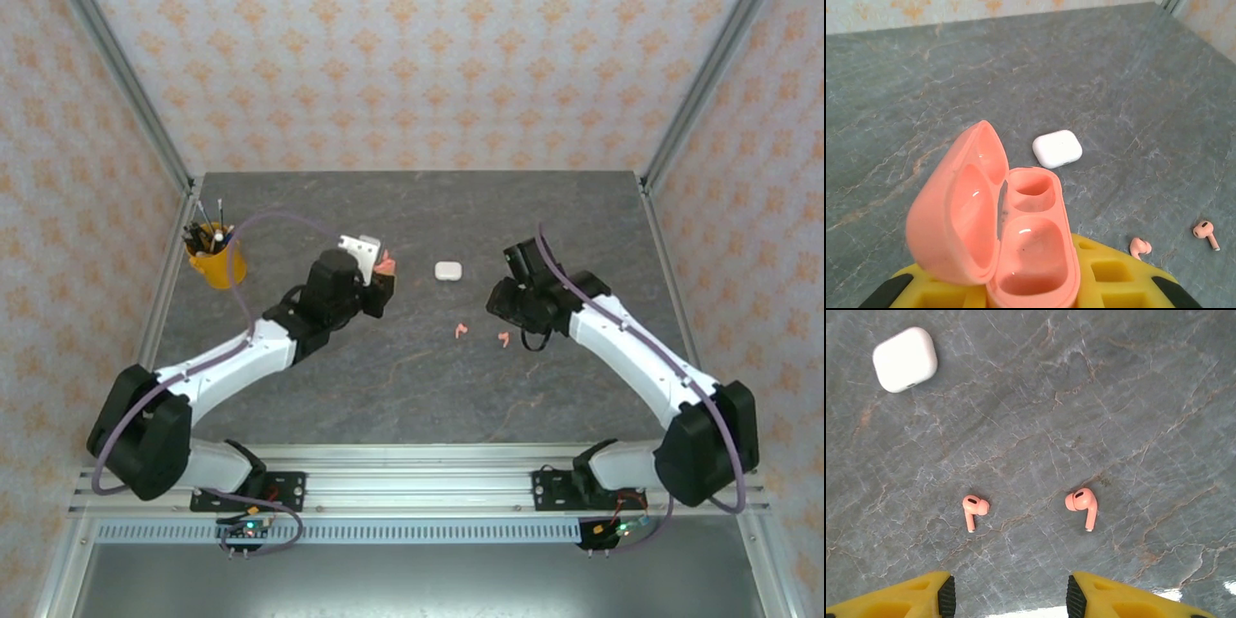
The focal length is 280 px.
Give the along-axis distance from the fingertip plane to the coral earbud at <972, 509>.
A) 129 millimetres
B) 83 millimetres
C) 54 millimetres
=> A
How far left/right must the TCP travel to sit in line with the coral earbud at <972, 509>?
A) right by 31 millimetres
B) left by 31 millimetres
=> B
